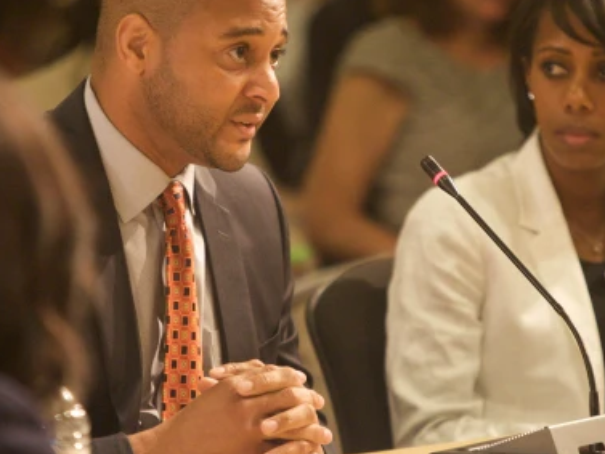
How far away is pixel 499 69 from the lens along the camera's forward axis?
7932 millimetres

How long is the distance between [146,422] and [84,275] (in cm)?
216

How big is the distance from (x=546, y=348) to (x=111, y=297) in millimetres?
982

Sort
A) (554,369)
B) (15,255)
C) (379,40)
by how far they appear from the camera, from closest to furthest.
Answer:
(15,255), (554,369), (379,40)

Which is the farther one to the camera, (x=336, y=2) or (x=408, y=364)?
(x=336, y=2)

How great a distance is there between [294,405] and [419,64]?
3.64m

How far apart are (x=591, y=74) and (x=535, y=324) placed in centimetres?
47

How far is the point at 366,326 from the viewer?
5.38 meters

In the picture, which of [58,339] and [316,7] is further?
[316,7]

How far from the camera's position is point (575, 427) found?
14.0 feet

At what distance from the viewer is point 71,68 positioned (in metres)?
7.62

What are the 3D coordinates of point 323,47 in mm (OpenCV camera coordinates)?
(55, -478, 8820)

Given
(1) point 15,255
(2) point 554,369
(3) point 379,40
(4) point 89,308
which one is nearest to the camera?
(1) point 15,255

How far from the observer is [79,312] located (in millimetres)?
2519

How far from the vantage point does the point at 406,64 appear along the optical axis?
7918mm

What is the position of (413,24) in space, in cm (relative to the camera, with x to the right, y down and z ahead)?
(27, -49, 798)

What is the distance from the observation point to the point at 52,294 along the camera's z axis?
2384mm

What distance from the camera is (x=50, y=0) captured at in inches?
313

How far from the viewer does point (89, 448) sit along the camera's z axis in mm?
4059

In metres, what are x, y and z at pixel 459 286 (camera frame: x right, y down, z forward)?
(0.25, 0.10, 5.38)

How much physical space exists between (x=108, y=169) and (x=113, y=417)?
0.40 m

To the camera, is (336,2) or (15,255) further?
(336,2)

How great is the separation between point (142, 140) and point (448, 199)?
803 mm
